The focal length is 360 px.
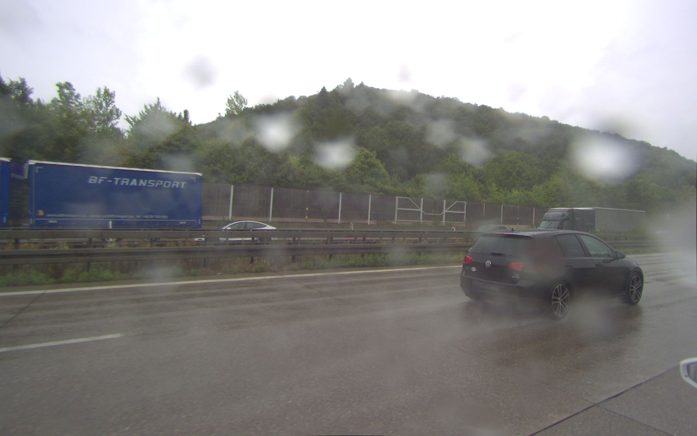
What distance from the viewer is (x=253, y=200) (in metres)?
35.7

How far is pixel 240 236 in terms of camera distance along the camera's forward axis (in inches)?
509

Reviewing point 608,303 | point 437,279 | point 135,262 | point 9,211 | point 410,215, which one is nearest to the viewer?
point 437,279

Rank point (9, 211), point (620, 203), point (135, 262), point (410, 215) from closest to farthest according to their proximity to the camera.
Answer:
1. point (135, 262)
2. point (9, 211)
3. point (410, 215)
4. point (620, 203)

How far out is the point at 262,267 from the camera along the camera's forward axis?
10.3 meters

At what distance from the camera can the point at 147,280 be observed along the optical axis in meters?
7.98

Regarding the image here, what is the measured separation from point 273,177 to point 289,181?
184 cm

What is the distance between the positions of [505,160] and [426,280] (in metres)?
75.1

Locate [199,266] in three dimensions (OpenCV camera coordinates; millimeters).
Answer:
(-4000, 1155, 9445)

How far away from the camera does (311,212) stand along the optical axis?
128 feet

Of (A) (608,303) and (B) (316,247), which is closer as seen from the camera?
(A) (608,303)

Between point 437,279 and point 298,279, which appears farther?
point 298,279

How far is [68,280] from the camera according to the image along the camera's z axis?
7.96m

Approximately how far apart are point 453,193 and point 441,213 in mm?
5757

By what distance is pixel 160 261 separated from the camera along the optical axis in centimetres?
1035

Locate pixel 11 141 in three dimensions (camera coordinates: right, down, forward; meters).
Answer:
(-26.72, -5.95, 28.10)

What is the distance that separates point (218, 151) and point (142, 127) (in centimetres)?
676

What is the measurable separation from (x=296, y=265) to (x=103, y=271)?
191 inches

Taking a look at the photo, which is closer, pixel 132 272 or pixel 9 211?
pixel 132 272

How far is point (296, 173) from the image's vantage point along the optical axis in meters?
38.0

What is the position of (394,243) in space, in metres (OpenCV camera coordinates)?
(1.61, 0.83, 13.25)

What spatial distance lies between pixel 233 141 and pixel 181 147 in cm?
485

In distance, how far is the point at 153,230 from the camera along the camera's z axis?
30.5ft
